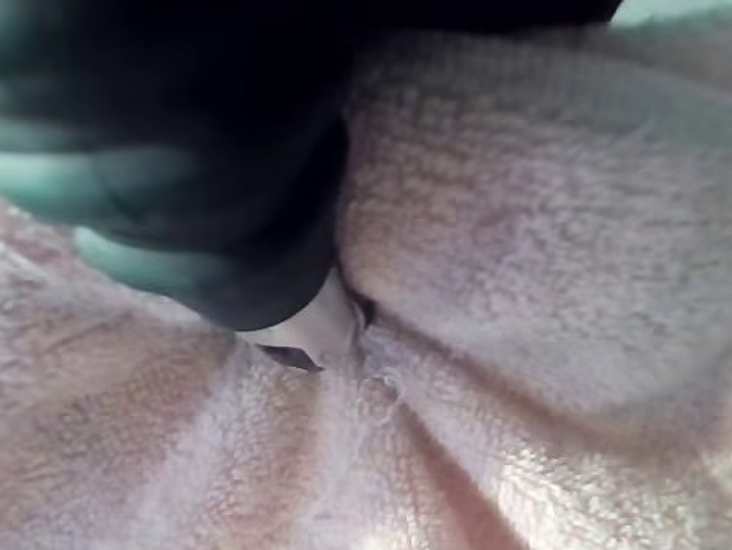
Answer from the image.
(1) What is the distance between the camera and the surface at (503,196), in millimetres?
Solution: 76
(2) Camera-to-surface at (678,279) range, in millimetres?
Solution: 85
(3) The surface at (589,130) — depth, in millimetres?
Solution: 75
